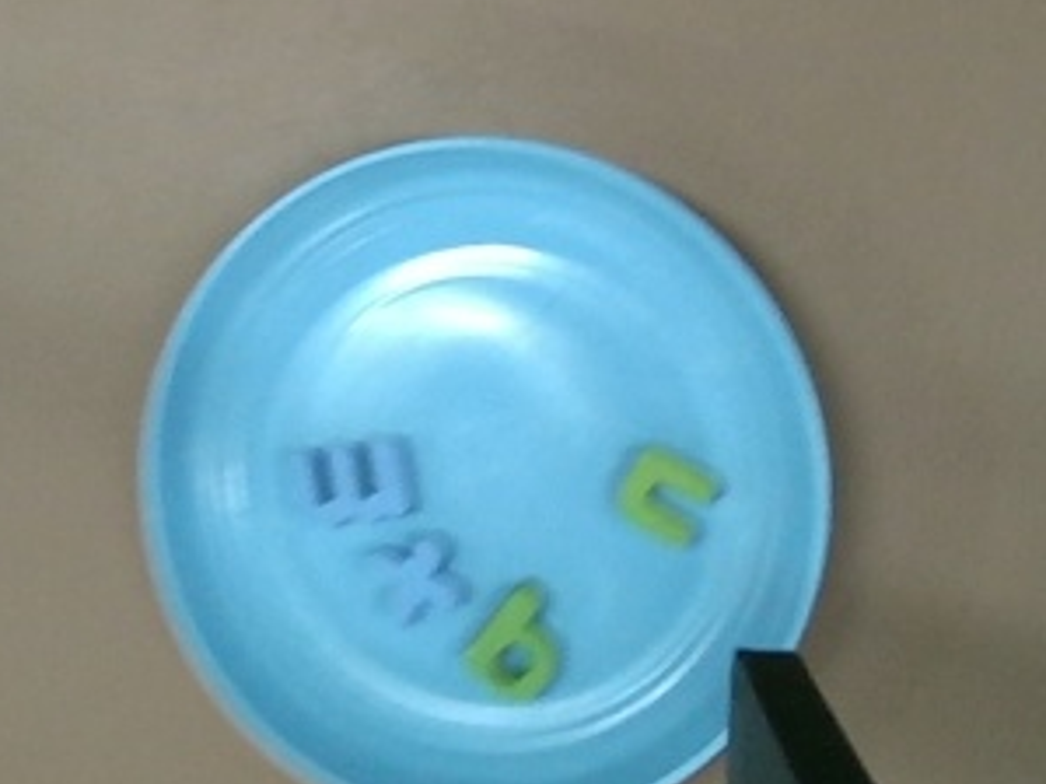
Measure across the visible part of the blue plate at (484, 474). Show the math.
Physical span: about 19.9 cm
Edge pixels: (145, 488), (827, 488)
Span in the image = 827 - 145 = 682 px
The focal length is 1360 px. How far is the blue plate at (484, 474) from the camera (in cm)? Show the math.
Distance from the camera = focal length * physical span / span in the image = 1360 * 19.9 / 682 = 39.7 cm
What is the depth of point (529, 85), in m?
0.41
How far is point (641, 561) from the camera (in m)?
0.40
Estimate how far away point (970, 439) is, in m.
0.38
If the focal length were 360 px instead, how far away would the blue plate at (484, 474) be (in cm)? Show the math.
Distance from the camera = focal length * physical span / span in the image = 360 * 19.9 / 682 = 10.5 cm
